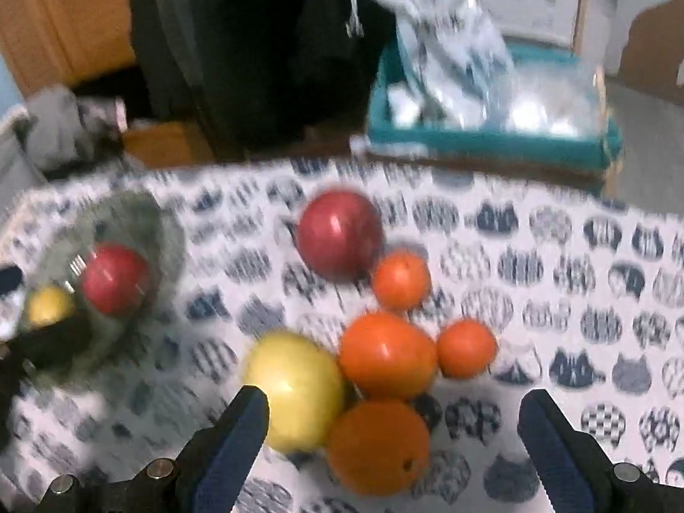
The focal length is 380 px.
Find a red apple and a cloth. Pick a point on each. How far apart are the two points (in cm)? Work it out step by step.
Red apple: at (339, 231), depth ≈ 26.5 cm
Cloth: at (655, 326), depth ≈ 27.7 cm
Gap in the image plane ≈ 28.1 cm
Depth gap = 27.7 − 26.5 = 1.2 cm
Straight-line distance = √(gap in the image plane² + depth gap²) = √(28.1² + 1.2²) = 28.1 cm
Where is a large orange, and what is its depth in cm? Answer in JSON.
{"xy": [379, 442], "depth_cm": 19.8}
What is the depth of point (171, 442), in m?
0.227
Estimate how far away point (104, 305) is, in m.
0.276
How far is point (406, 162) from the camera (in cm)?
49.0
